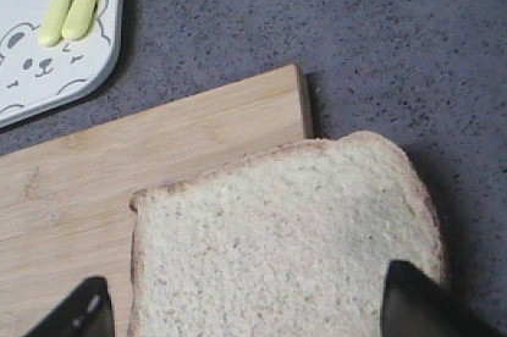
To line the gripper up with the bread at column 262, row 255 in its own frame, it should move 0.5 centimeters right and 6.1 centimeters down.
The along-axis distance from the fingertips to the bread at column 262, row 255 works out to 12.6 centimeters.
